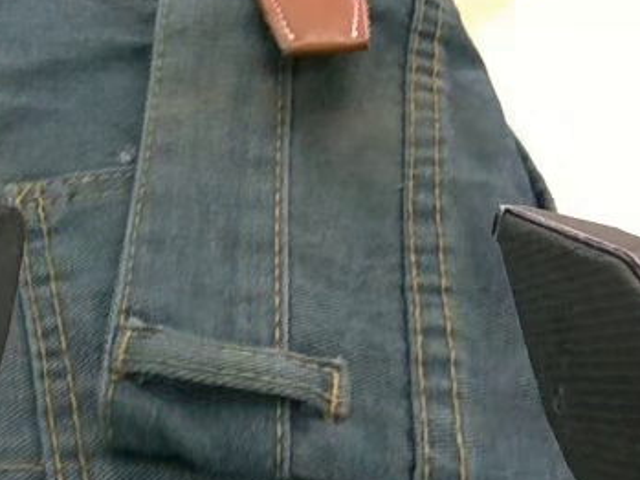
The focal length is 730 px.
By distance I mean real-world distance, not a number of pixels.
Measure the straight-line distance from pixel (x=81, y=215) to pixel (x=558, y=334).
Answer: Around 13cm.
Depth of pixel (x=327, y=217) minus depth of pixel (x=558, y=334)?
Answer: Close to 10cm.
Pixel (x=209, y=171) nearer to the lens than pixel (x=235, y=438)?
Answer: No.
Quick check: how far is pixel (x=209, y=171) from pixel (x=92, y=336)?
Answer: About 5cm, straight-line.
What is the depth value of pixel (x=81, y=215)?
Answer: Close to 18cm.
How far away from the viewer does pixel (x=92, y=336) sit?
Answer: 17cm.
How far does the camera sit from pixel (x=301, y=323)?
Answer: Roughly 17cm.
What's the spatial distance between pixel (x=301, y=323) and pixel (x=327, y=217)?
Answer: Around 3cm, point to point.
